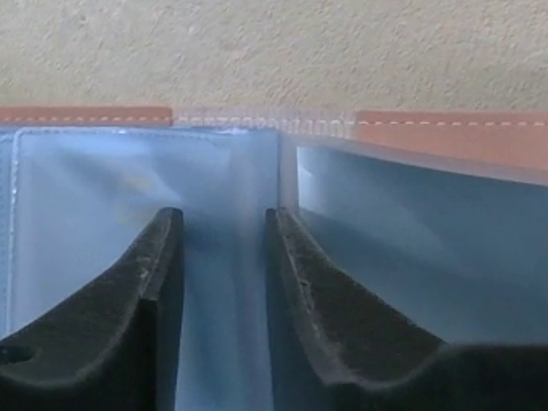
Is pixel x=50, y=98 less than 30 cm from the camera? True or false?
True
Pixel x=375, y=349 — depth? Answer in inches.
3.1 in
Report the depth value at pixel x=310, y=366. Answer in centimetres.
7.0 cm
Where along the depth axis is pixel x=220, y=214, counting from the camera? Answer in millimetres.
155 mm
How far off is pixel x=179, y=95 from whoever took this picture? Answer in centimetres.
15.7 cm
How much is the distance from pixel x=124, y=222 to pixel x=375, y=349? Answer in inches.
3.6 in
